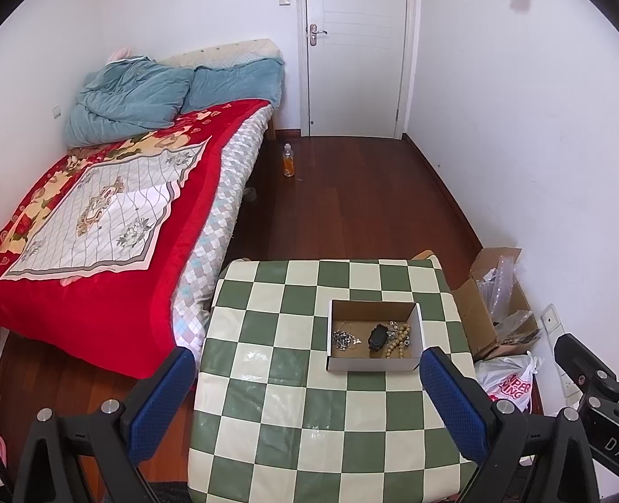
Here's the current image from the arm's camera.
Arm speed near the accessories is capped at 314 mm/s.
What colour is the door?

The door is white.

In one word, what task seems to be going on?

Packing

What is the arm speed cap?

The arm speed cap is 314 mm/s.

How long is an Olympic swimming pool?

50 metres

the white plastic bag near (509, 380) further from lens than the surface at (369, 78)
Answer yes or no.

no

How far does the surface at (390, 60) lie from the point of view of this shot (mm)? Tell me briefly.

1769 mm, roughly.

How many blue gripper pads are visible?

There are two blue gripper pads.

